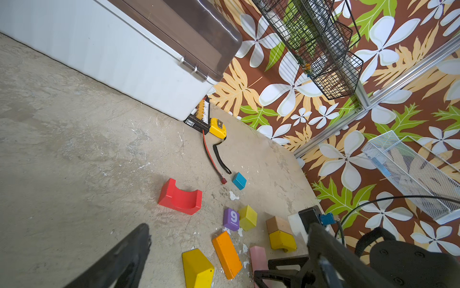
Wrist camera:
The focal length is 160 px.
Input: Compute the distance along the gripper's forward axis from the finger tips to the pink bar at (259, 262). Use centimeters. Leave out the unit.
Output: 11.0
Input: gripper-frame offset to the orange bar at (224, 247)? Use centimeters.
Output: left 0.6, down 17.5, forward 10.3
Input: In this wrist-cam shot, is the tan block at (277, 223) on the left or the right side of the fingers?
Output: right
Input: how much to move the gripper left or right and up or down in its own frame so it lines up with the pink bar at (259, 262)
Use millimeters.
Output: right 58, down 228
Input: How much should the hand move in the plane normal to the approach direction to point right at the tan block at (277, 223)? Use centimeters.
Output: right 11.4, down 23.7
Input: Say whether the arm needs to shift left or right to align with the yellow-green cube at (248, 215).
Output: right
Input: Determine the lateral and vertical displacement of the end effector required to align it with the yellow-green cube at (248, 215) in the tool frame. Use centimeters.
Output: right 4.1, down 17.9
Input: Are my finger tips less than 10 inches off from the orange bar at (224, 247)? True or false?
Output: True.
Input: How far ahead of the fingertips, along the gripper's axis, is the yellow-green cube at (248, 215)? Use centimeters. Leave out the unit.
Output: 16.5
